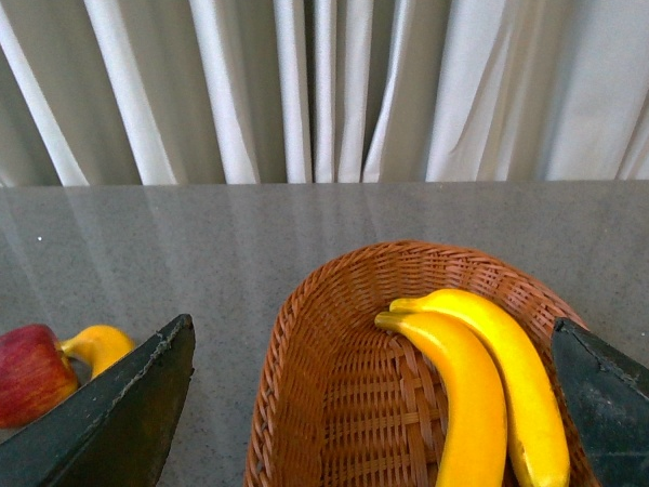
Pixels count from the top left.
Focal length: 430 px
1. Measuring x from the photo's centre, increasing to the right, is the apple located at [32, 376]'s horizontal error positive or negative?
negative
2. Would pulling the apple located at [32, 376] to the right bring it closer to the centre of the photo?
yes
